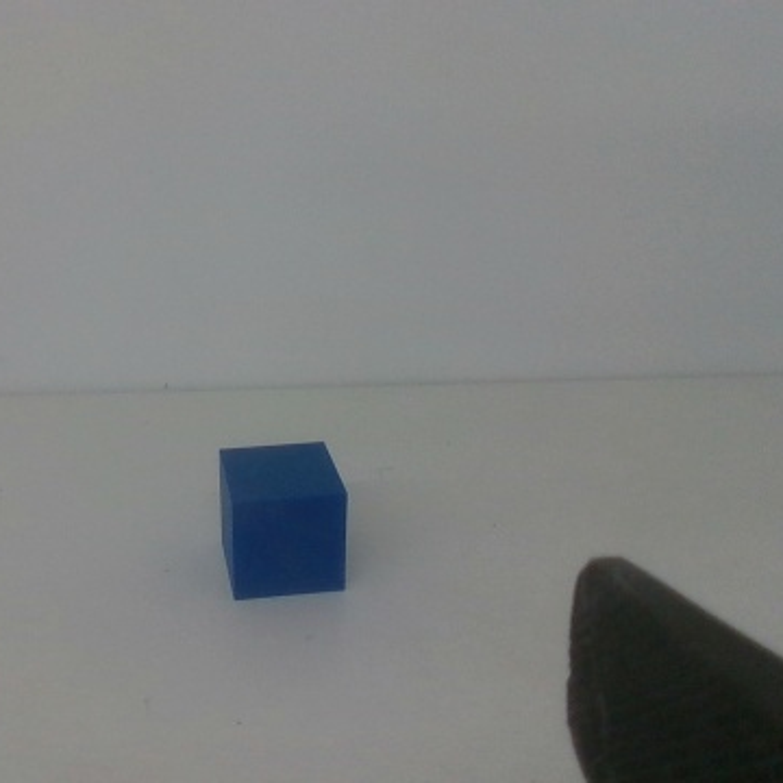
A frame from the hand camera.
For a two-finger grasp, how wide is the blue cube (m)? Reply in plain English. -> Close to 0.055 m.
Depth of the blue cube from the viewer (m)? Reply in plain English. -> Around 0.440 m.
